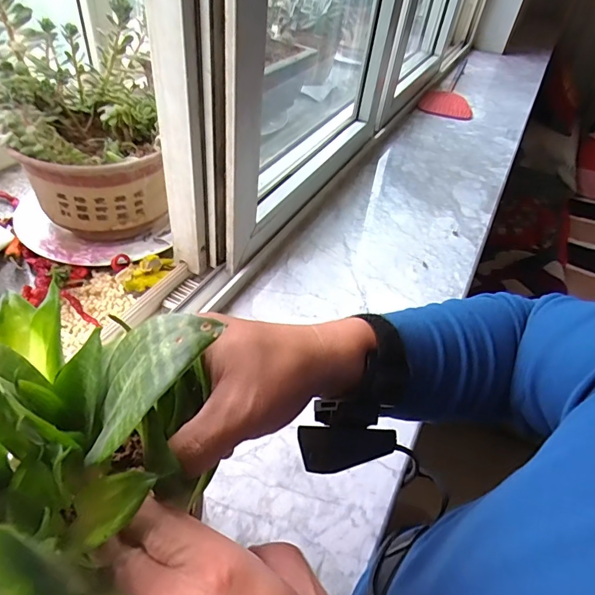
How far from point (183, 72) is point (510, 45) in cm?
177.4

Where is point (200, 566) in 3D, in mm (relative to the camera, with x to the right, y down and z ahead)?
(-40, 111, 185)

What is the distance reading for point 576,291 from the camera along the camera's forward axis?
4.807ft

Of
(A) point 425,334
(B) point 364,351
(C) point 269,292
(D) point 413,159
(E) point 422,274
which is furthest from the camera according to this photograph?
(D) point 413,159

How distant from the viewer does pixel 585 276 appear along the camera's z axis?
148.1cm

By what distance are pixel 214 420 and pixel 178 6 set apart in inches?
13.31

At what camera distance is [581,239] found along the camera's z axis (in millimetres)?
1655

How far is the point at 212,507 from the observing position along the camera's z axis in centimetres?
38.3

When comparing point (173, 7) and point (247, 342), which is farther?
point (173, 7)

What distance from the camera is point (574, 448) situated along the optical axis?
8.91 inches

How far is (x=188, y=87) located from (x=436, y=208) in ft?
1.67

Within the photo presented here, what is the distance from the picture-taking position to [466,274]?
0.65 meters

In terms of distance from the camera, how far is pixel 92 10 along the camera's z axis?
78.2 centimetres

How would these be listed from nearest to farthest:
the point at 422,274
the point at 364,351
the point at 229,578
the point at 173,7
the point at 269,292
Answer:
1. the point at 229,578
2. the point at 364,351
3. the point at 173,7
4. the point at 269,292
5. the point at 422,274

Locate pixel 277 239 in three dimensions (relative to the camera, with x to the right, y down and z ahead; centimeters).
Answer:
(-3.0, -8.7, 65.6)

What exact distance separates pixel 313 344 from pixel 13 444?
0.15 m

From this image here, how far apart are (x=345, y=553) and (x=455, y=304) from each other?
0.22 m

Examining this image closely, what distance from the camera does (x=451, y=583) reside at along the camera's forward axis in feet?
0.80

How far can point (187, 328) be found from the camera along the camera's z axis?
0.18 meters

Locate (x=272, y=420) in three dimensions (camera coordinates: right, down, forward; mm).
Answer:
(-13, 65, 237)

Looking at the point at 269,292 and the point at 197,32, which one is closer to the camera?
the point at 197,32

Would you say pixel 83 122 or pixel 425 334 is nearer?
pixel 425 334

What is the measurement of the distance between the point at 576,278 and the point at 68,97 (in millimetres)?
1531
